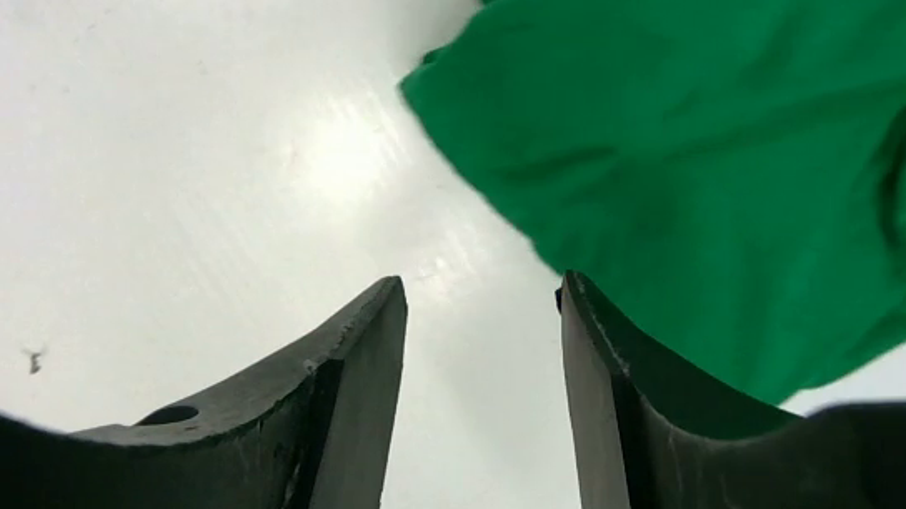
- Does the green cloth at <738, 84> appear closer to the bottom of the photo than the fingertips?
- No.
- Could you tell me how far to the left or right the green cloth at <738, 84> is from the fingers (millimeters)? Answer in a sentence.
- The off-center distance of the green cloth at <738, 84> from the gripper centerline is 74 mm right.
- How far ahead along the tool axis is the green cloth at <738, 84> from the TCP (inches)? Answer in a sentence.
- Depth-wise, along the approach, the green cloth at <738, 84> lies in front of the fingers by 2.7 in.
